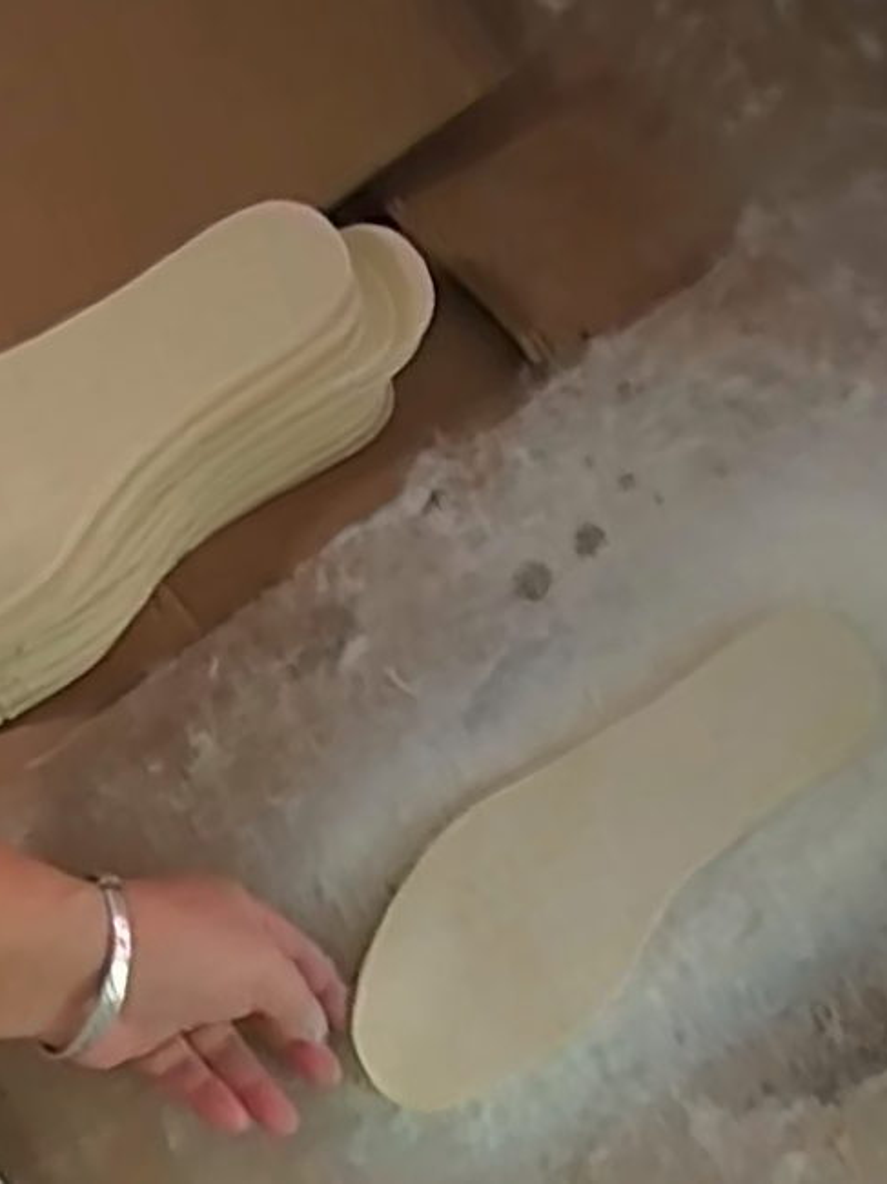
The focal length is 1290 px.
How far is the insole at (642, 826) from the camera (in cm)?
53.5
